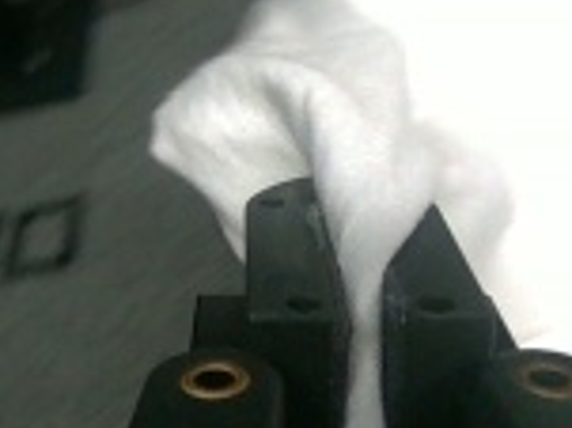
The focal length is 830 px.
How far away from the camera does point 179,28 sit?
1.317 m

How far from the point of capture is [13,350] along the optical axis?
1025 millimetres

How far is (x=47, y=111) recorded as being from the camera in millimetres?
1253

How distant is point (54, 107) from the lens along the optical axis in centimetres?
125.4

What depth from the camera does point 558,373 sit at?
0.263 ft

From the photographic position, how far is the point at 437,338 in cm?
8.5
